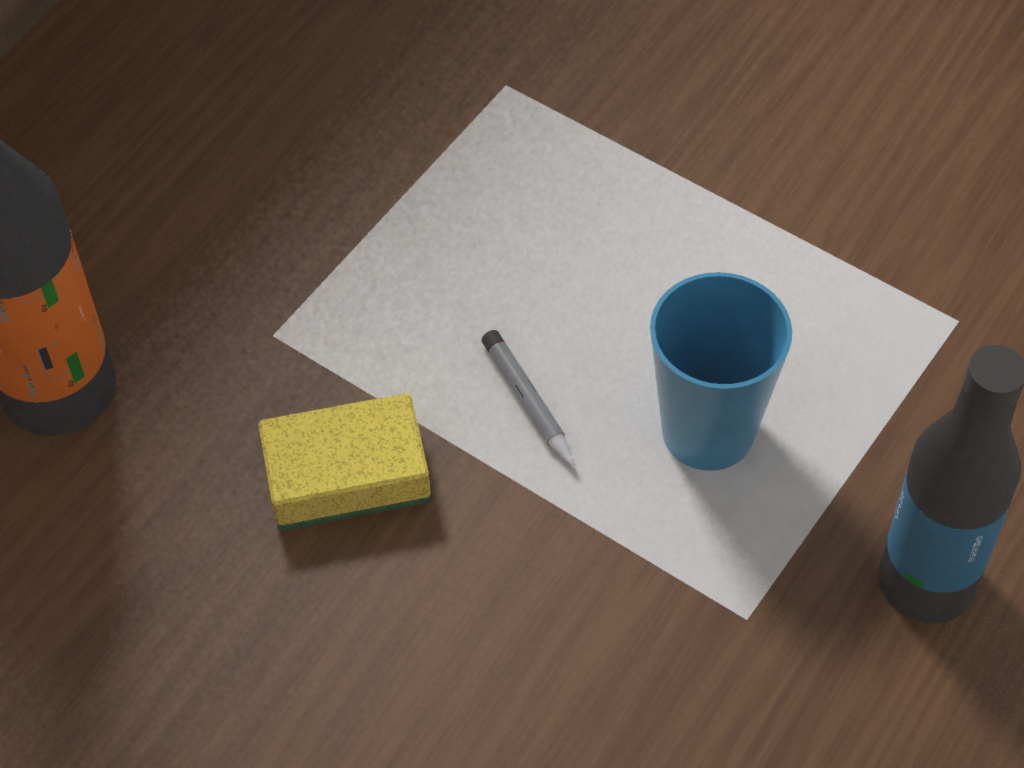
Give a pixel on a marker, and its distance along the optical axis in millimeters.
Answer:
(527, 394), 1297 millimeters

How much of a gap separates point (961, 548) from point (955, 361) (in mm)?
215

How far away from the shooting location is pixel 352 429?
125.9 cm

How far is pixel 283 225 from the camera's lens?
1.393 m

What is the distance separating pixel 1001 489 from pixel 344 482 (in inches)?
15.54

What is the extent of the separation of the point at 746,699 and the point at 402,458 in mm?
256

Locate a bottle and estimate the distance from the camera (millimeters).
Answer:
(956, 494), 1099 millimeters

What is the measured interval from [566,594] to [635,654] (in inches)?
2.27

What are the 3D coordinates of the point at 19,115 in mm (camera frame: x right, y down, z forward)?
(-355, -193, 1451)

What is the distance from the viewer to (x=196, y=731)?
118.5 cm

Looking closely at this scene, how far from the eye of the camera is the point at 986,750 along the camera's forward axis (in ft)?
3.845

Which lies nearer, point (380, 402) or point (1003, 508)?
point (1003, 508)

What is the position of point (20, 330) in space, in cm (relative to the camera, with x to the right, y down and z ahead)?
(-29.3, -3.2, 120.2)

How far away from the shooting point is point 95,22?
150.1 cm

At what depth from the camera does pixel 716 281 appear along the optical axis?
4.019ft

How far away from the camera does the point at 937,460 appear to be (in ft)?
3.601

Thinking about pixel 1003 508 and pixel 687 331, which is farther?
pixel 687 331

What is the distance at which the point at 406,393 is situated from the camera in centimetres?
127.5
